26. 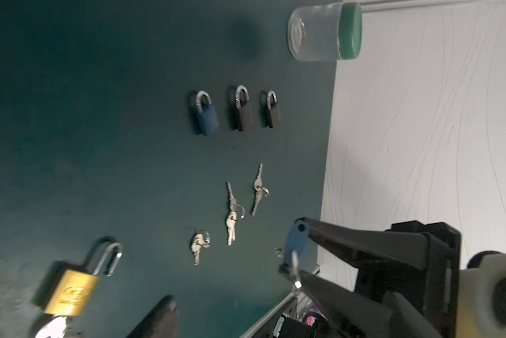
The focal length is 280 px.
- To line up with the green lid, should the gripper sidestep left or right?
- Right
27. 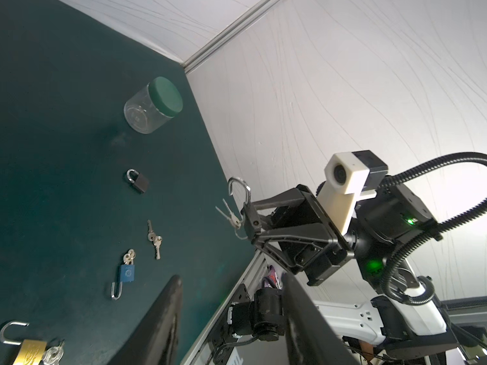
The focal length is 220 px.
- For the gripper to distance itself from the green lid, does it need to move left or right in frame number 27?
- Right
